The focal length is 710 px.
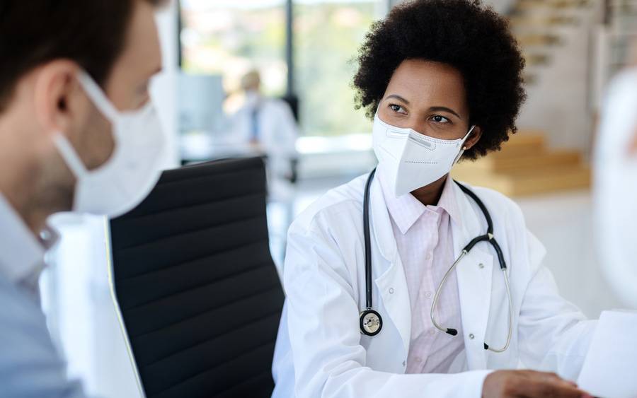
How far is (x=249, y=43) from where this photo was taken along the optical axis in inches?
286

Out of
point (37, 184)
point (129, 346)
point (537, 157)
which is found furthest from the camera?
point (537, 157)

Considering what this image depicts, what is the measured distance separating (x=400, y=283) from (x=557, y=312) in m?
0.35

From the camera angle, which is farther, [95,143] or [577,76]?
[577,76]

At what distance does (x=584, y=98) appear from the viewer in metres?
8.01

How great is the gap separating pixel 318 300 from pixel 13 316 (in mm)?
576

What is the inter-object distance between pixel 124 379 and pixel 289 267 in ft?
5.02

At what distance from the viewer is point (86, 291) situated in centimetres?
348

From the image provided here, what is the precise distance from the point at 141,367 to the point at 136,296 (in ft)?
0.46

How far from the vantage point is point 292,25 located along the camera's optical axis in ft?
24.1

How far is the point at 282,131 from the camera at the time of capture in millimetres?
5277

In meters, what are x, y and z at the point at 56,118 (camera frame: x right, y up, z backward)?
(-0.28, 0.09, -0.75)

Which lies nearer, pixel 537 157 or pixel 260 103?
pixel 260 103

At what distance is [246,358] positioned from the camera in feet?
5.24

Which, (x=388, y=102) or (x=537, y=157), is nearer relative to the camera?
(x=388, y=102)

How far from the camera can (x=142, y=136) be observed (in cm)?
89

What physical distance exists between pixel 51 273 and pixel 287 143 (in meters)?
2.57

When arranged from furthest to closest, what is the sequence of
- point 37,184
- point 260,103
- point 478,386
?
point 260,103 → point 478,386 → point 37,184

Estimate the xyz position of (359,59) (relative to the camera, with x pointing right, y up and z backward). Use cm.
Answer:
(9, 31, -157)

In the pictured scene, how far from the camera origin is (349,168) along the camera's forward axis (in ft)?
26.2

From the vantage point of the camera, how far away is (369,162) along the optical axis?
811 cm

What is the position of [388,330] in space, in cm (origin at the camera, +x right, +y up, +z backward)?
(13, -24, -127)
